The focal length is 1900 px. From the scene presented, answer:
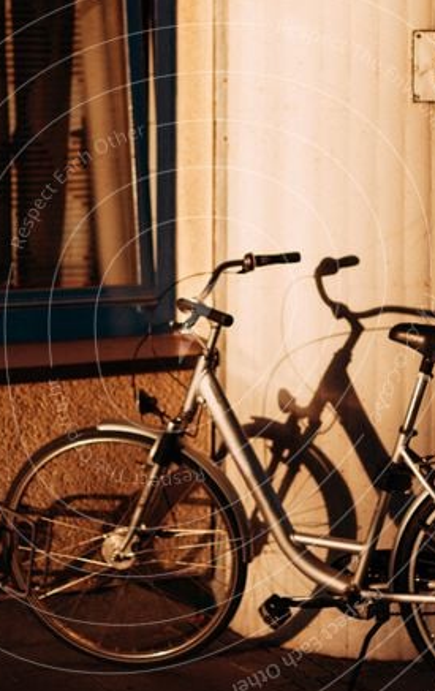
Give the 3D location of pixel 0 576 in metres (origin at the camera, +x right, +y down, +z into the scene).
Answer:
(-0.83, 0.88, 7.23)

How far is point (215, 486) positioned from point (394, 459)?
29.2 inches

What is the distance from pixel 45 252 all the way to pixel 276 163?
1121mm

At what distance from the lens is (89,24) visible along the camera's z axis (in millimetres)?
7443

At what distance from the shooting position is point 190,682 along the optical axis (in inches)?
259

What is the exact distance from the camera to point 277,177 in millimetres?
6875

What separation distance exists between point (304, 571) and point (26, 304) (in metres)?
1.62

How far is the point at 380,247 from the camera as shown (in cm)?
674

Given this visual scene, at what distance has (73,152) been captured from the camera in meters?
7.50

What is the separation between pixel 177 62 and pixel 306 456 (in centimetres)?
170

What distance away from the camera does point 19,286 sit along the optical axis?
7.41 meters

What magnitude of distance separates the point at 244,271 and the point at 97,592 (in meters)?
1.52

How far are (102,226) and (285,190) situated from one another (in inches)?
41.3

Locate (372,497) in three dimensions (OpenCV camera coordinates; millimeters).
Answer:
(557, 545, 6819)

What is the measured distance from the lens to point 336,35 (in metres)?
6.69

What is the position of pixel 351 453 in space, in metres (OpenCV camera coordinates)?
(0.48, 0.39, 6.84)

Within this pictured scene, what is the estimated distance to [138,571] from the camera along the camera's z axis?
24.3ft

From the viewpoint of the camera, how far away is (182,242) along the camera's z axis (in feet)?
24.9
